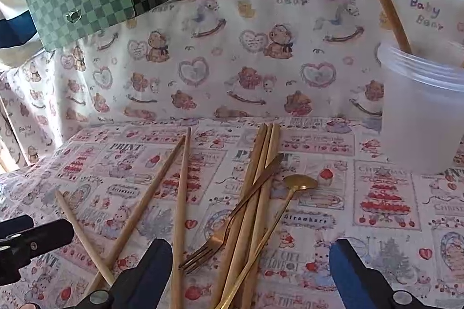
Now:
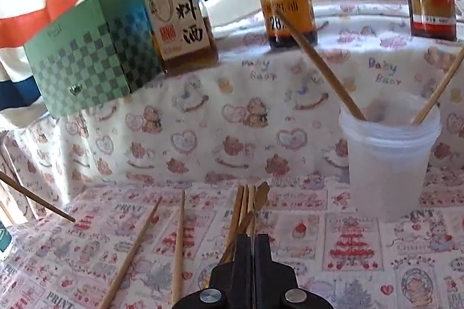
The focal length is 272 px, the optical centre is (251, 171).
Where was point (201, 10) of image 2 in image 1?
out of view
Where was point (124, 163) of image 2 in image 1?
[123, 97]
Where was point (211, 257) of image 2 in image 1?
[221, 203]
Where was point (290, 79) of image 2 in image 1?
[322, 6]
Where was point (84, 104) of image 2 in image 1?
[82, 32]
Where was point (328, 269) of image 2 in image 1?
[360, 224]
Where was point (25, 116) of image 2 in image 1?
[19, 55]
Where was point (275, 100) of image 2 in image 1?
[303, 28]
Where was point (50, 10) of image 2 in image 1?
out of view
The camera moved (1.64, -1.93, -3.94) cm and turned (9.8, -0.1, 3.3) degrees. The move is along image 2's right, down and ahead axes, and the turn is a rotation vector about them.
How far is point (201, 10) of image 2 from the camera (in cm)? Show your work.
In image 1: out of view, so can't triangulate
Depth ≈ 26.7 cm
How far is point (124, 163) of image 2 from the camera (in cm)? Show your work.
In image 1: (123, 97)
Lens distortion: too large to triangulate
Depth ≈ 36.5 cm
